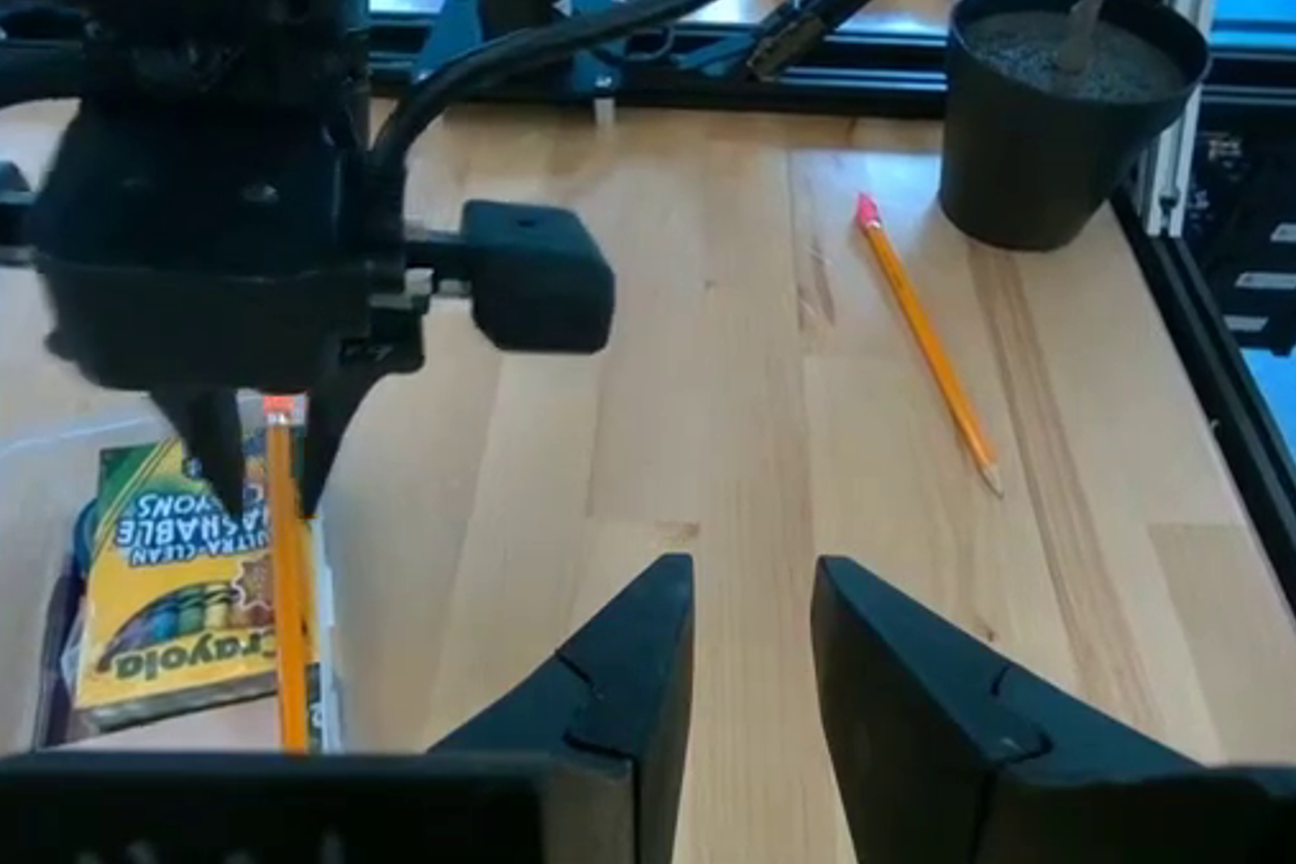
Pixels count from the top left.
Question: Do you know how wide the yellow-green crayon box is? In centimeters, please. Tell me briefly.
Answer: 5.7 cm

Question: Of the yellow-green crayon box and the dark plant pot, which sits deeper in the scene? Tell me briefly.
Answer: The more distant is the dark plant pot.

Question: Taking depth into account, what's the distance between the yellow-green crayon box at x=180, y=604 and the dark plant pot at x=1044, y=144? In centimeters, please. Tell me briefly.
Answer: Looks like 40.4 cm.

